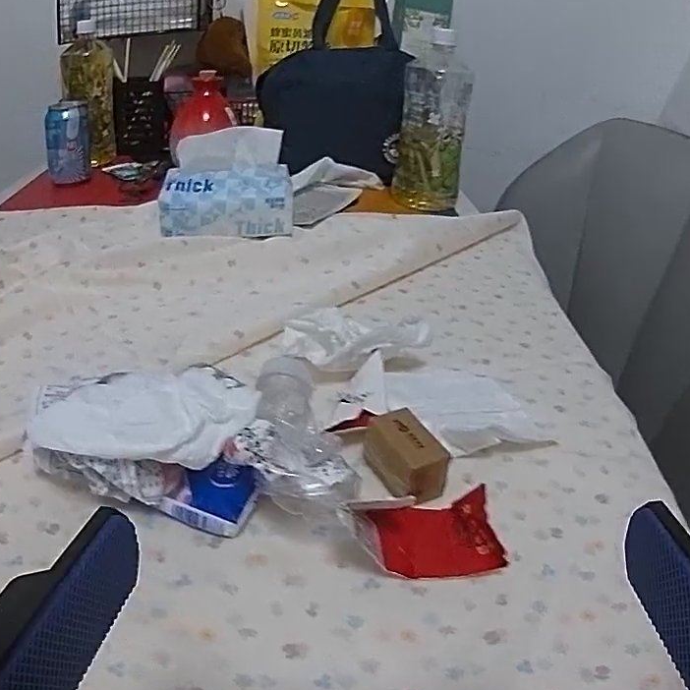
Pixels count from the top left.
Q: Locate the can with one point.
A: 67,142
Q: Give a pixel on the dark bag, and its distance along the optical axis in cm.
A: 335,100, 75.4cm
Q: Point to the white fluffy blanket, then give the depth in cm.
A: I don't see the white fluffy blanket anywhere in the frame.
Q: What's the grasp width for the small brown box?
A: The true width of the small brown box is 3.8cm.
